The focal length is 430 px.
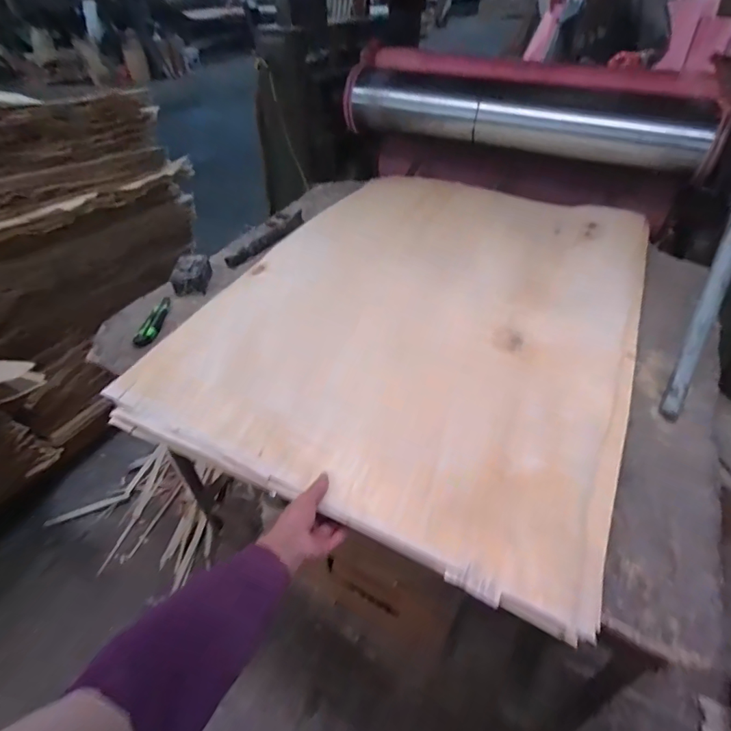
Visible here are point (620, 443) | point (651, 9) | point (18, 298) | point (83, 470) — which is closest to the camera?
point (620, 443)

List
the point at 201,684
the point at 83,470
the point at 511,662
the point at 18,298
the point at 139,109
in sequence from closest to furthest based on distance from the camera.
the point at 201,684 → the point at 511,662 → the point at 18,298 → the point at 139,109 → the point at 83,470

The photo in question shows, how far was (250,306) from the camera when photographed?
94.1 centimetres

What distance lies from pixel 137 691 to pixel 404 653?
85.7 cm

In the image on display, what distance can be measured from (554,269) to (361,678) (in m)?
1.127

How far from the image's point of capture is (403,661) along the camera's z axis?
1.027 m

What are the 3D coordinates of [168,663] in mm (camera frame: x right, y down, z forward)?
(-157, 238, 345)

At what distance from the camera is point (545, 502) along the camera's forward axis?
0.614m

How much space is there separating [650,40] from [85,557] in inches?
113.75

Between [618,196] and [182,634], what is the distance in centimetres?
172.3

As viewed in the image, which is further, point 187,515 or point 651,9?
point 651,9

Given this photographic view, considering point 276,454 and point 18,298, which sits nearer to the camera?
point 276,454

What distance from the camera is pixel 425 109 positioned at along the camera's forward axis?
1.450 meters

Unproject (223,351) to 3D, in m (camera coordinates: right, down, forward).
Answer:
(-0.278, -0.027, 0.847)

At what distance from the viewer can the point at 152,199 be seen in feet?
4.830

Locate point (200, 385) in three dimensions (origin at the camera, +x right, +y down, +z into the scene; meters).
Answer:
(-0.301, 0.036, 0.789)

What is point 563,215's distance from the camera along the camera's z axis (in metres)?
1.250

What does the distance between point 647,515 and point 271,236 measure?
3.605 feet

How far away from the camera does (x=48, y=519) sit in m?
1.391

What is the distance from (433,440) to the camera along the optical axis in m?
0.690

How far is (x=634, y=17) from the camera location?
185.0 centimetres

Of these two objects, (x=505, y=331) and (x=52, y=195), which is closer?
(x=505, y=331)

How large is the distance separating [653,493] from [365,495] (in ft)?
1.443
